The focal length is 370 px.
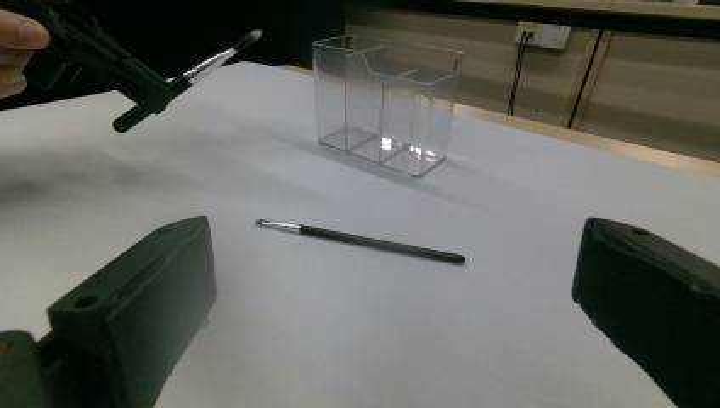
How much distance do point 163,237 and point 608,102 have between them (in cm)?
156.1

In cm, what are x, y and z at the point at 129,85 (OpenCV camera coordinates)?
(-17.4, -8.9, 27.8)

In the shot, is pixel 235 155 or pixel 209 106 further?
pixel 209 106

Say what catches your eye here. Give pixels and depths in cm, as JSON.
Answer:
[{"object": "makeup brush", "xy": [211, 63], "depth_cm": 30.0}]

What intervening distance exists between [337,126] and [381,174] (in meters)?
0.069

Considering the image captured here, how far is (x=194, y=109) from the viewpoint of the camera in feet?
1.552

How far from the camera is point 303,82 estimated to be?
1.901 ft

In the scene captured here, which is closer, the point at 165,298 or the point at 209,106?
the point at 165,298

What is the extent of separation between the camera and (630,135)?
4.222 feet

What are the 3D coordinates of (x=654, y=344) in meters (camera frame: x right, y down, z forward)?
(0.054, 0.026, 0.067)

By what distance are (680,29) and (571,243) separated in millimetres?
925

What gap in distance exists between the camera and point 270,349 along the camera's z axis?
18.6 centimetres

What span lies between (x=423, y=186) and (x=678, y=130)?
4.408 ft

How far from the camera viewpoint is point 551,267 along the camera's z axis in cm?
23.7

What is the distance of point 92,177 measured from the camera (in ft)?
1.069

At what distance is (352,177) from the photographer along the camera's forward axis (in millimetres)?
332

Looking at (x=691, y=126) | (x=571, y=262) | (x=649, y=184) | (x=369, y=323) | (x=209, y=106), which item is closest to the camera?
(x=369, y=323)

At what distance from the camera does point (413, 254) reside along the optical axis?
247 mm
